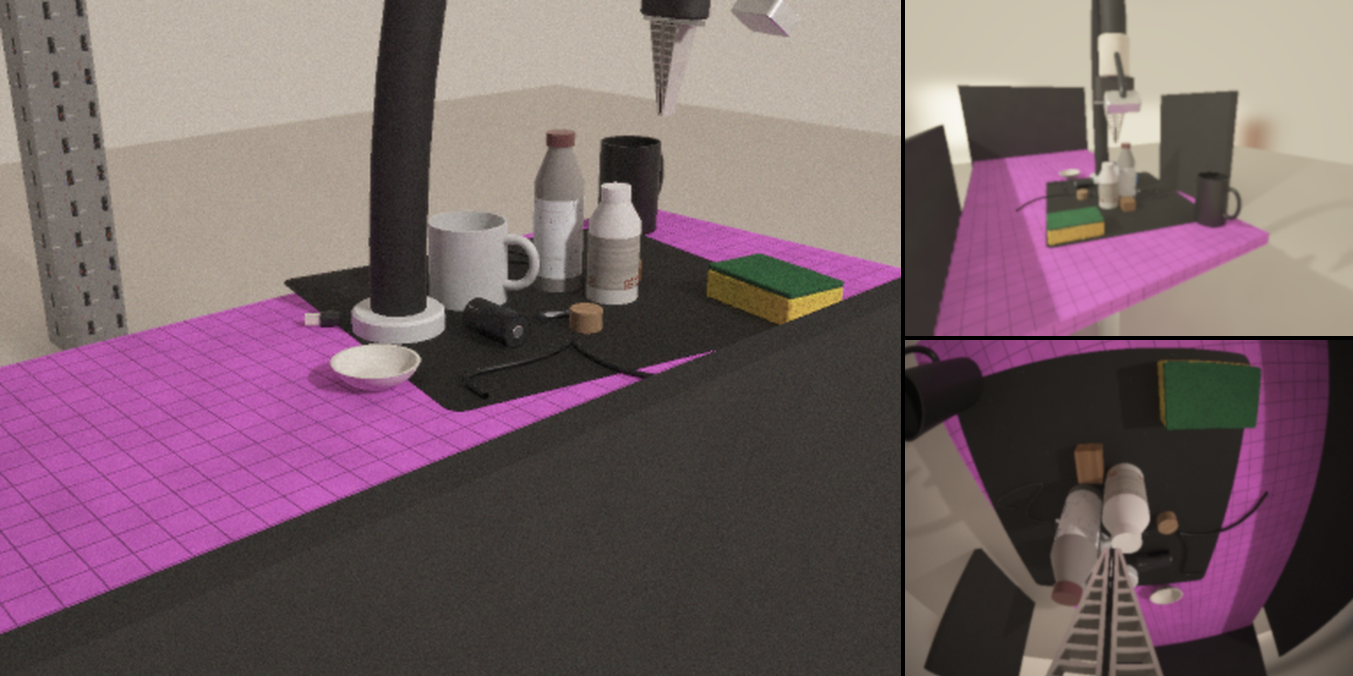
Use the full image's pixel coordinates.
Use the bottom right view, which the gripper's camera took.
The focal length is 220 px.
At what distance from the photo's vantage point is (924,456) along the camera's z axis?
3.112 ft

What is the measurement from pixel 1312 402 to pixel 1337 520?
0.294 metres

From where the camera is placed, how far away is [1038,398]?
0.752 feet

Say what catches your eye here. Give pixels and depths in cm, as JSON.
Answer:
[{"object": "bowl", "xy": [1166, 595], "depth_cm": 51.4}, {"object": "cylinder", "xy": [1167, 523], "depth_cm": 33.6}, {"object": "bottle", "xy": [1125, 506], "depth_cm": 22.6}, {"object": "mug", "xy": [934, 389], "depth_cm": 12.7}, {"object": "block", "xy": [1089, 463], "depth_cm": 26.4}, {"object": "sponge", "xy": [1208, 394], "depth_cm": 20.2}]

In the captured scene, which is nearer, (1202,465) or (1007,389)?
(1007,389)

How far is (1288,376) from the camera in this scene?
0.211m

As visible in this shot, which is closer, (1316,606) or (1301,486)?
(1301,486)

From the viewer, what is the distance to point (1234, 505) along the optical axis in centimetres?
34.7

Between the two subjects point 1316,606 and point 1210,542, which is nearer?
point 1210,542

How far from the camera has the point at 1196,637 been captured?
80.0cm

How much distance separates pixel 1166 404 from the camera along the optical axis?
0.210 meters

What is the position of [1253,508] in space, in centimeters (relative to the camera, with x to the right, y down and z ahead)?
(22.0, 0.2, 35.3)

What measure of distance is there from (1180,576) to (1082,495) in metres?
0.301

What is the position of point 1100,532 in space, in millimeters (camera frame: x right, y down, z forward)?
(-47, 42, 372)

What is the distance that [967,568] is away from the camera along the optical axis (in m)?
1.316

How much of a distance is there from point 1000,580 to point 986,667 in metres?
0.763

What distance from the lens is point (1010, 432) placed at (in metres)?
0.252

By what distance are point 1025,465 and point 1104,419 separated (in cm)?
13.2
